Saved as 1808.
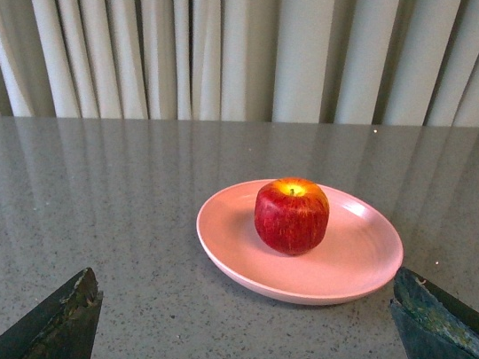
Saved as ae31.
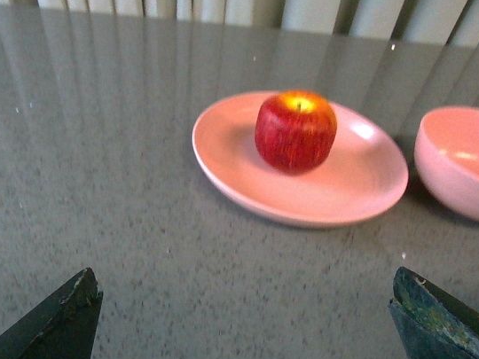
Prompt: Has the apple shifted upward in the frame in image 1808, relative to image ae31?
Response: No

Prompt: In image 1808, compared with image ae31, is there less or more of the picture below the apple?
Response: Less

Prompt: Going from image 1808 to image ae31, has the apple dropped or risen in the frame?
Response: Risen

